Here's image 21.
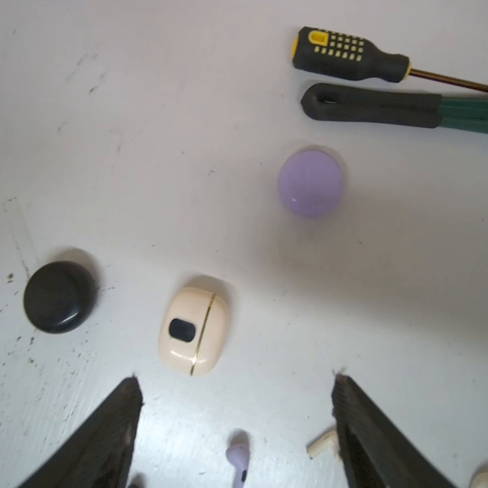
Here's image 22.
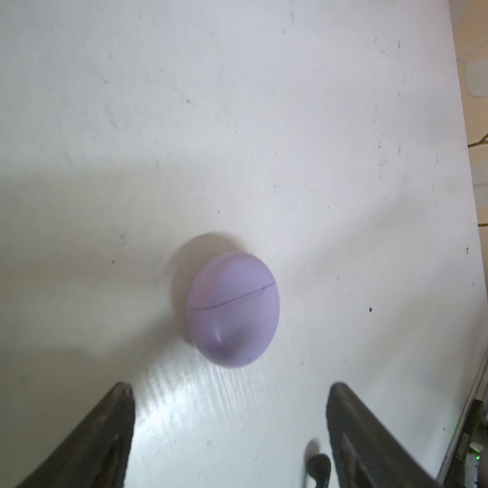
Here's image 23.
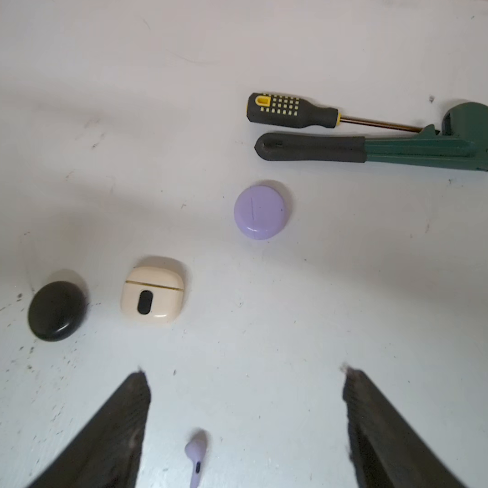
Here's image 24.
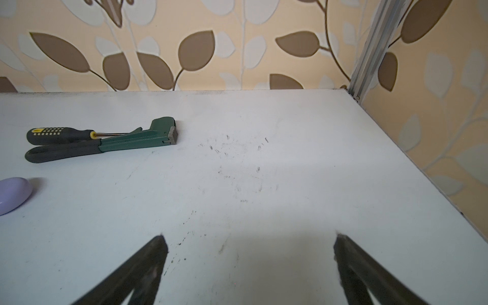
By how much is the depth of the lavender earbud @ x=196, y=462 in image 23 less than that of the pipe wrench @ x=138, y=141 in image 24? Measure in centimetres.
5.3 cm

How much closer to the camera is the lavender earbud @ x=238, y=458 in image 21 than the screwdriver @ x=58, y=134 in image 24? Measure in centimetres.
9.9 cm

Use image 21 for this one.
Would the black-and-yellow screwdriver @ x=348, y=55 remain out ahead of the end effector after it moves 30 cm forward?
no

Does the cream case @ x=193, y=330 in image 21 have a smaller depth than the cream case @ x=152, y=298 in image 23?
yes

